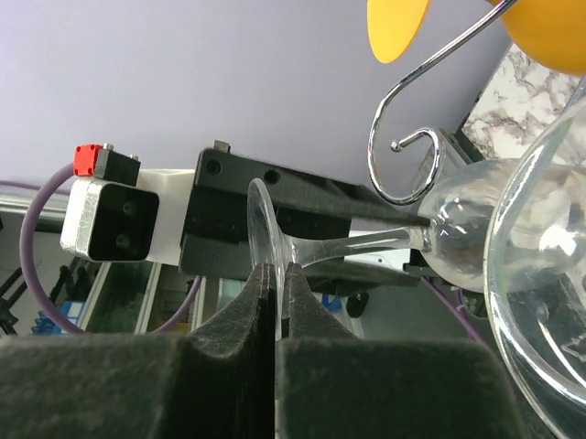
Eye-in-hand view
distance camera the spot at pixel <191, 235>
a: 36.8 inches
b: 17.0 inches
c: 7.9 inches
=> c
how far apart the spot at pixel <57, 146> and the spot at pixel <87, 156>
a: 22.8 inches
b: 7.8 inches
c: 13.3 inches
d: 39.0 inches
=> a
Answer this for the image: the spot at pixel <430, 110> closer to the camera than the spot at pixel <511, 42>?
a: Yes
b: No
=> b
